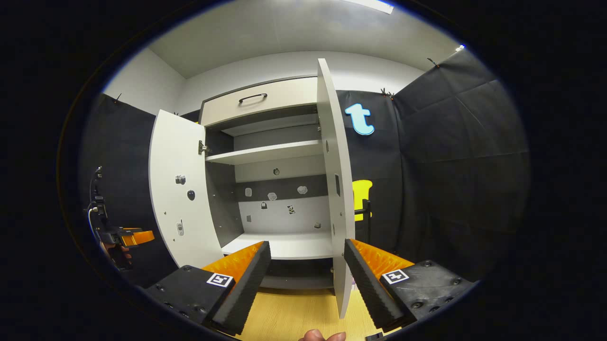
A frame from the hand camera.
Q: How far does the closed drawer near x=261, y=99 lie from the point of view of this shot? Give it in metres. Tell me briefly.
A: Somewhere near 0.472 m.
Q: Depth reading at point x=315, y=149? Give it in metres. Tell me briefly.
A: The camera is 0.559 m from point x=315, y=149.
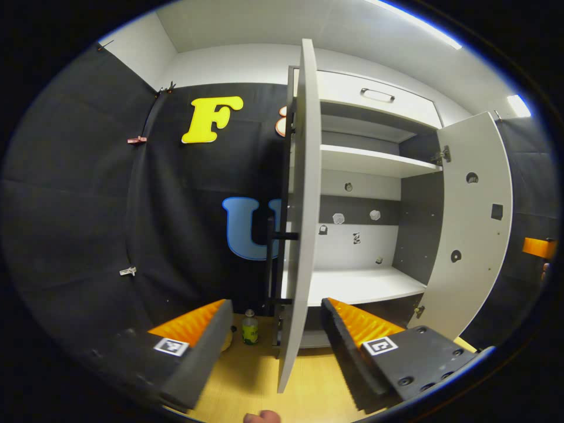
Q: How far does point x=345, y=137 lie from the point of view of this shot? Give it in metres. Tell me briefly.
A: Somewhere near 0.695 m.
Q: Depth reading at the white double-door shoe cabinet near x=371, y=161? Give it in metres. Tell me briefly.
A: The camera is 0.495 m from the white double-door shoe cabinet near x=371, y=161.
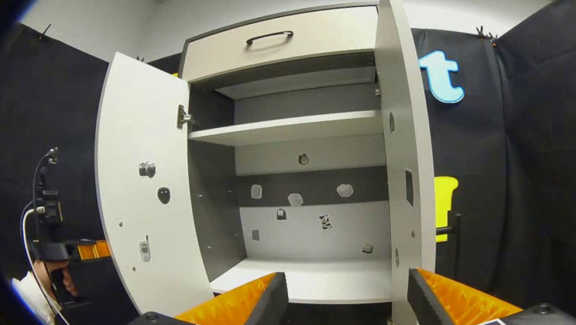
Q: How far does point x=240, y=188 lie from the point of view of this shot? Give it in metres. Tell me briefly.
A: Somewhere near 0.819 m.
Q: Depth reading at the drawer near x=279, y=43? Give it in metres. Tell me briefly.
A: The camera is 0.492 m from the drawer near x=279, y=43.
